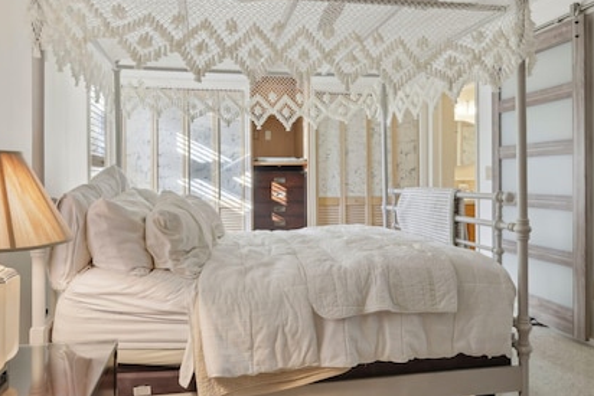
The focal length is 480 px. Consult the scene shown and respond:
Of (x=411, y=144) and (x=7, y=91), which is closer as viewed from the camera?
(x=7, y=91)

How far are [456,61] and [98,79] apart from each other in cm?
197

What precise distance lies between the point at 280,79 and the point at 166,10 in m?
1.53

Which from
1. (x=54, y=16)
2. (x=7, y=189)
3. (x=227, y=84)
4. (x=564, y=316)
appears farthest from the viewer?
(x=227, y=84)

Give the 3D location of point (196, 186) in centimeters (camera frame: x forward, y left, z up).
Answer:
(539, 113, 13)

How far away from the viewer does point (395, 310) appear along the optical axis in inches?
84.3

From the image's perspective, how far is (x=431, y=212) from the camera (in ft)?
10.7

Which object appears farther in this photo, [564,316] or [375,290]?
[564,316]

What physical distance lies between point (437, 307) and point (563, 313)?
1.99m

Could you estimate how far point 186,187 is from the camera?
537 centimetres

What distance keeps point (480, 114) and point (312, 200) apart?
2.03m

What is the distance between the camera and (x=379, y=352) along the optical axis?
2.17m

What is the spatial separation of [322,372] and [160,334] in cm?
71

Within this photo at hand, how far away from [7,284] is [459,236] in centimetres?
257

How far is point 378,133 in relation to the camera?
572 cm

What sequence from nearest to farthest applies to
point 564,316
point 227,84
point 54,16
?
1. point 54,16
2. point 564,316
3. point 227,84

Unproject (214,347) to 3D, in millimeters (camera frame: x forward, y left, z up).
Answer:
(1965, 338, -608)

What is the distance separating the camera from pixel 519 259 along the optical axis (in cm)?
243

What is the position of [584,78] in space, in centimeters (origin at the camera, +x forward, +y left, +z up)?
(334, -197, 82)

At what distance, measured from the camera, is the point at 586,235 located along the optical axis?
337cm

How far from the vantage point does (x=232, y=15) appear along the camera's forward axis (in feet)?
8.33

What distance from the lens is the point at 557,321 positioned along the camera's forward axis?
12.1ft

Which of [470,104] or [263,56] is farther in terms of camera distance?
[470,104]
